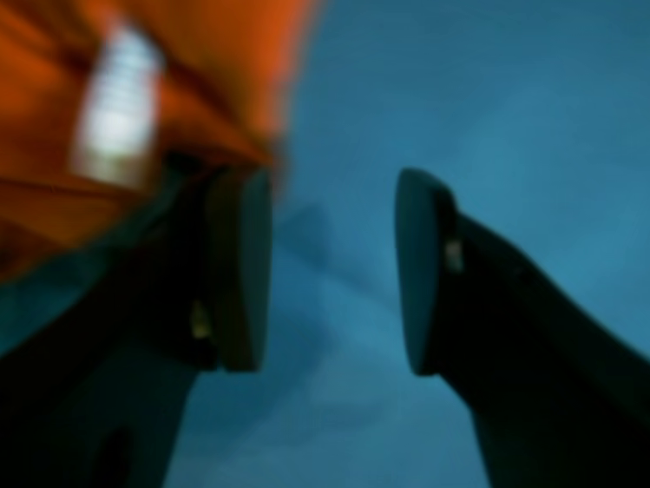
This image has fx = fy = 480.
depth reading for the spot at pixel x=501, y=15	5.2 inches
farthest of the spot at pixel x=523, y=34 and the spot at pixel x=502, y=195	The spot at pixel x=502, y=195
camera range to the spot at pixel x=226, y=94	5.6 inches
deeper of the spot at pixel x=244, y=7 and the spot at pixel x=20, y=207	The spot at pixel x=20, y=207
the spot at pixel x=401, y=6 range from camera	5.2 inches
